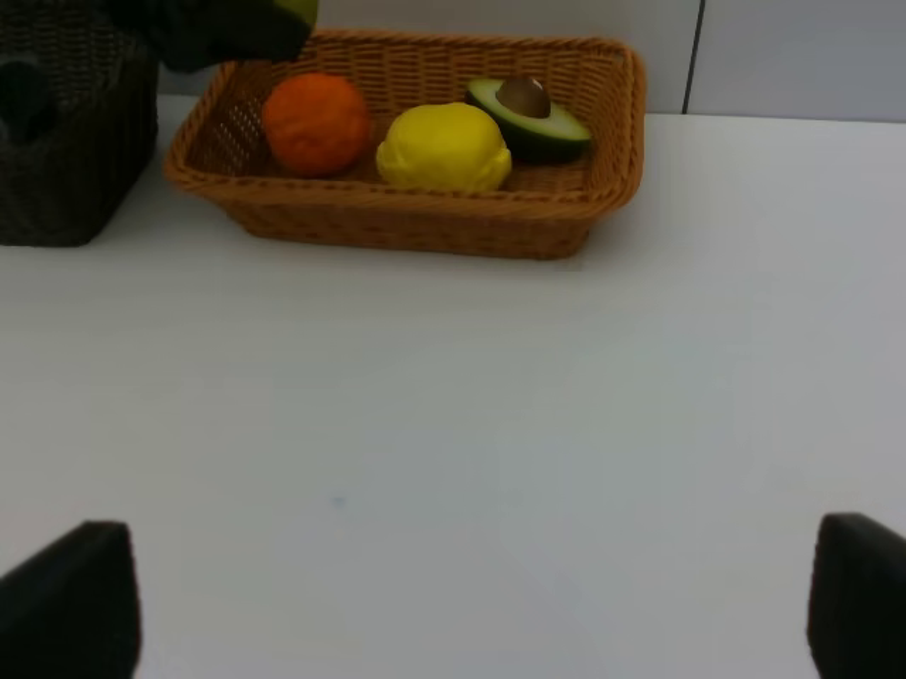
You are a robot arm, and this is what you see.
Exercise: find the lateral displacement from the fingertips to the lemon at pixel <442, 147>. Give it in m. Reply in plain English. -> 0.009 m to the left or so.
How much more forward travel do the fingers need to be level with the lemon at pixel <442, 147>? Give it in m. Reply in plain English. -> 0.438 m more.
